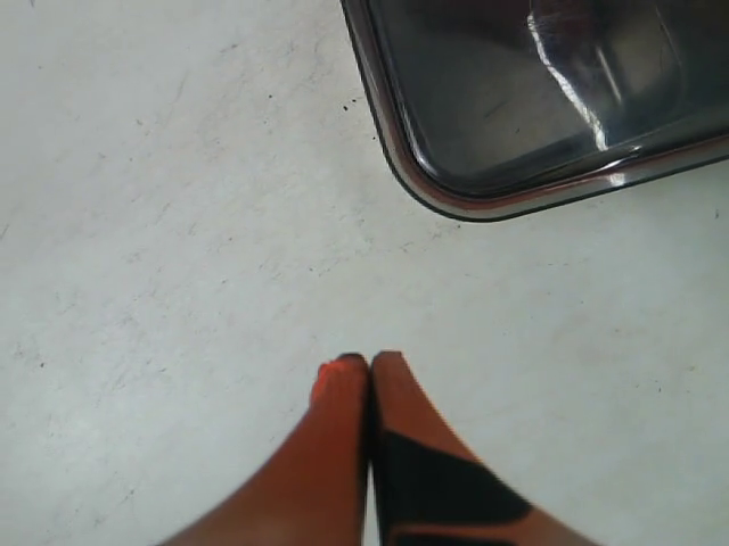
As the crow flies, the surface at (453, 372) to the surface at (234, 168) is 6.5 inches.
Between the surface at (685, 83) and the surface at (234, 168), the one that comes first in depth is the surface at (685, 83).
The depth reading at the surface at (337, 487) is 2.8 inches.
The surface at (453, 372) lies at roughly 11.8 inches from the camera.
